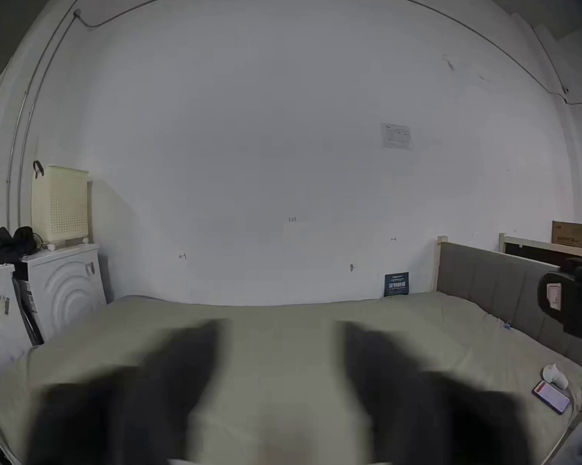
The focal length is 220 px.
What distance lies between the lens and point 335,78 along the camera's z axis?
1.097 metres

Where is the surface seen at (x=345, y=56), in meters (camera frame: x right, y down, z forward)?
(0.368, -1.148, 1.081)

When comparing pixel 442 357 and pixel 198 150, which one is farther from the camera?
pixel 198 150

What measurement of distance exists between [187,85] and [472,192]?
2074 mm

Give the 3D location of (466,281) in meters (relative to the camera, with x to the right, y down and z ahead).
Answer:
(0.924, 0.254, 0.874)

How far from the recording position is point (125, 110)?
3.403ft

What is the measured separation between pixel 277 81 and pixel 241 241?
0.975 m

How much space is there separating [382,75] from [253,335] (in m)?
1.660

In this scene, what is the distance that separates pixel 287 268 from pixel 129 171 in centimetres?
116.2

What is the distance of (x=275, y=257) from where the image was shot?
3.828 feet

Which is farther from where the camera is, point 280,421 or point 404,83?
point 404,83

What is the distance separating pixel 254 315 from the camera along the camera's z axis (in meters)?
0.998

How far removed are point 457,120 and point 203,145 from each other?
176.1 cm

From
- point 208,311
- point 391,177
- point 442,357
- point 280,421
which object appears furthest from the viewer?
point 391,177

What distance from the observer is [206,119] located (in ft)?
3.561

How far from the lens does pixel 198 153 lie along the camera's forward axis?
1.101 metres

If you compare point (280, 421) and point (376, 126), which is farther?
point (376, 126)

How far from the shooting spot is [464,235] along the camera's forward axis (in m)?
1.218

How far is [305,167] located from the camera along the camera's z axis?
113.9cm

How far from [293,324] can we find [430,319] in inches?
24.85

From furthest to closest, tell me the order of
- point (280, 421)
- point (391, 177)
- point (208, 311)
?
1. point (391, 177)
2. point (208, 311)
3. point (280, 421)

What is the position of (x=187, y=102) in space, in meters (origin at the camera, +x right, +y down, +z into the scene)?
(-0.625, -0.802, 1.067)

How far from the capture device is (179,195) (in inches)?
43.88
